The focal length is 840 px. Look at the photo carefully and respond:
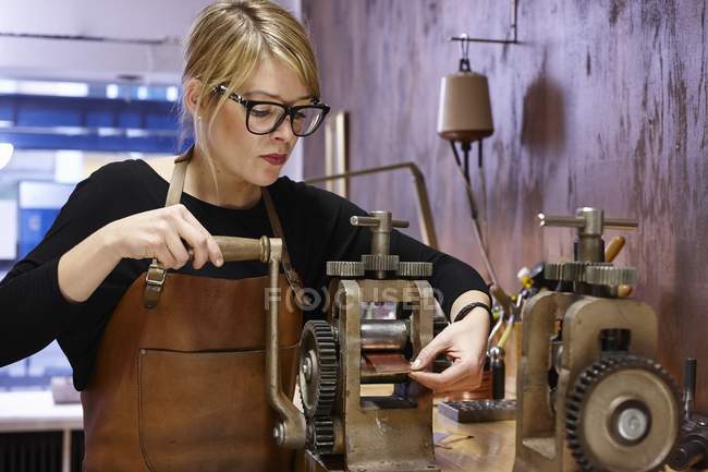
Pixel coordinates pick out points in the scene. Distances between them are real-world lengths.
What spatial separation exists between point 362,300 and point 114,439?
1.88ft

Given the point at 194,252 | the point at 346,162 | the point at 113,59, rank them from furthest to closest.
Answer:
the point at 113,59 → the point at 346,162 → the point at 194,252

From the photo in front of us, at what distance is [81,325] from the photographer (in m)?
1.59

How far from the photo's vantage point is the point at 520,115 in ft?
8.31

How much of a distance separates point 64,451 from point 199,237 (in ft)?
10.3

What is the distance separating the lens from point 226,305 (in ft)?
5.32

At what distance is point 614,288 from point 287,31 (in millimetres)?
842

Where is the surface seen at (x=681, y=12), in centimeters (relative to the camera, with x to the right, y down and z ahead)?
(67, -46, 173)

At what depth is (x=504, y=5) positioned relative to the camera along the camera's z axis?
2.63m

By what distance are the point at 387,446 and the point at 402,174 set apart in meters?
2.46

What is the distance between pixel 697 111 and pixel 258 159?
2.89 feet

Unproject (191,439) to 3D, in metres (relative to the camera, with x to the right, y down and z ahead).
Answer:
(-0.31, 0.39, 1.59)

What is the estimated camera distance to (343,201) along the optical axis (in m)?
1.96

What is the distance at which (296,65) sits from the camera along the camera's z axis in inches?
62.6

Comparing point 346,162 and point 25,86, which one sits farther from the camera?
point 25,86

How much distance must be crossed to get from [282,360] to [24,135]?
4767 millimetres

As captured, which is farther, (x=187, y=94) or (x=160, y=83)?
(x=160, y=83)

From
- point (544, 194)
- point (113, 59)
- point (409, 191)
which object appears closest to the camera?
point (544, 194)

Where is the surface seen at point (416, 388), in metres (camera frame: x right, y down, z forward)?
(0.11, 0.26, 1.43)

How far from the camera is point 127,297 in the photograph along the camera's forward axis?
1578 millimetres

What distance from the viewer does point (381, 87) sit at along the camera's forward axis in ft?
13.3

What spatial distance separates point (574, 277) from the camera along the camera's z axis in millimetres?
1153

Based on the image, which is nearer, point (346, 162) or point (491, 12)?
point (491, 12)
